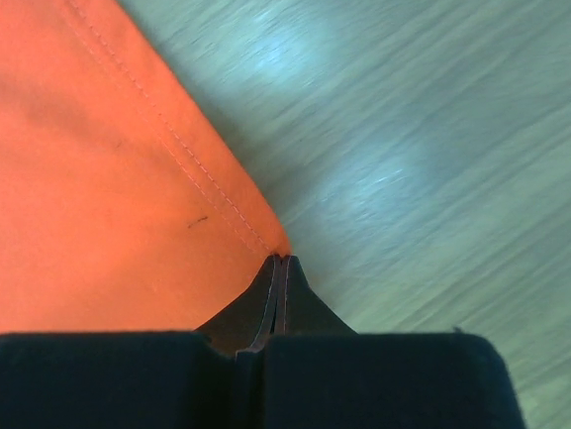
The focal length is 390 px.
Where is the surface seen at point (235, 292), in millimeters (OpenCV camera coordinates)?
(-23, 36, 178)

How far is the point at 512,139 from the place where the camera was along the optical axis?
6.59 inches

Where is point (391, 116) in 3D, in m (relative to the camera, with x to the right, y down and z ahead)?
(0.045, -0.041, 0.162)

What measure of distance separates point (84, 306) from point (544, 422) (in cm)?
24.9

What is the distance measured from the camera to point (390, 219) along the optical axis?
0.173 meters

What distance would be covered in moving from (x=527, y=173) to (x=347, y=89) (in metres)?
0.092

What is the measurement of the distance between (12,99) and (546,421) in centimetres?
30.2

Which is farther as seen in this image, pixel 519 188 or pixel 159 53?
pixel 519 188

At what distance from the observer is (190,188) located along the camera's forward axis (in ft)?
0.538

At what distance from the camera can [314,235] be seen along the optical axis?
0.173 m

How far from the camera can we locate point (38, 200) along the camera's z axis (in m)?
0.161

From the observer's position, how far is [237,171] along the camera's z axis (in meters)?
0.163

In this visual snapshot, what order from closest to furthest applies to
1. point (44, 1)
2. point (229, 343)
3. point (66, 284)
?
point (229, 343)
point (44, 1)
point (66, 284)

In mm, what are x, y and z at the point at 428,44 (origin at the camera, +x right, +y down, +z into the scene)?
(58, -69, 155)

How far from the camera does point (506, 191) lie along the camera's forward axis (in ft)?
0.569

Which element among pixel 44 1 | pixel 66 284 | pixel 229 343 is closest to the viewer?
pixel 229 343

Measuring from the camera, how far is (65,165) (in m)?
0.158

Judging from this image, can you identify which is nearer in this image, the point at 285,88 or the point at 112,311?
the point at 285,88

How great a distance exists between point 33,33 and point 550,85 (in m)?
0.208

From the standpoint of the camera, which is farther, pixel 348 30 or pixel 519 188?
pixel 519 188

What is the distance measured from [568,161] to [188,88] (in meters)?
0.171

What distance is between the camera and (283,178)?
16.5cm

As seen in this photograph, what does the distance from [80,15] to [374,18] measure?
0.364 ft
